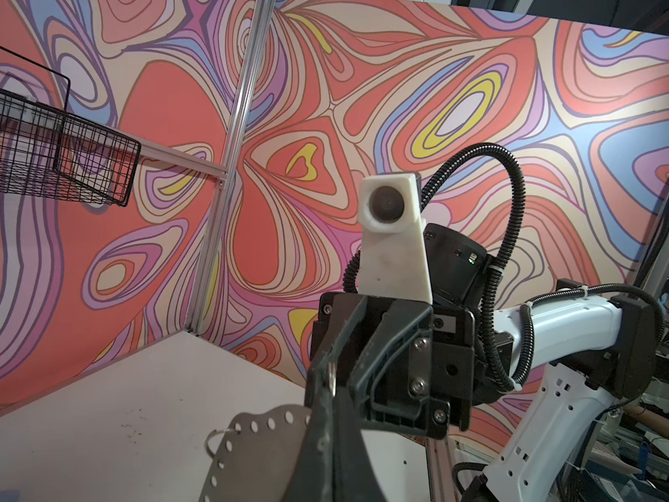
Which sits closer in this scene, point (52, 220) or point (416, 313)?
point (416, 313)

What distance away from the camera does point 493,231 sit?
66.0 cm

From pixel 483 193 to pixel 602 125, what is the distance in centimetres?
25.8

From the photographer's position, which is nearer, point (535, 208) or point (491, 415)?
point (535, 208)

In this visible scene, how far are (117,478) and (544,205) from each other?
3.003ft

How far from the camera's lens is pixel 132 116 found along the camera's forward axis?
539mm

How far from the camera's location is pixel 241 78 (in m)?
0.774

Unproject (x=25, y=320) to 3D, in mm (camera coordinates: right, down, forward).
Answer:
(-525, 110, 469)

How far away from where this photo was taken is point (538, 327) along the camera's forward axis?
0.317 m

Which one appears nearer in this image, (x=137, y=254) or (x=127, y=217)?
(x=127, y=217)

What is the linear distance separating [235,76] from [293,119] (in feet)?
0.637

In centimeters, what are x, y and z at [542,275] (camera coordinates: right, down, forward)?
(47.2, 5.1, 64.5)

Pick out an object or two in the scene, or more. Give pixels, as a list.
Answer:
- key ring [210,443]

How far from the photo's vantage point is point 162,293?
74.6 centimetres

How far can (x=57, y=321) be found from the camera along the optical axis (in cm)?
51.6

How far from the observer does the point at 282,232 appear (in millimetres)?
794

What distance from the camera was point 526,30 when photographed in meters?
0.610

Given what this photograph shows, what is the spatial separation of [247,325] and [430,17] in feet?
2.925
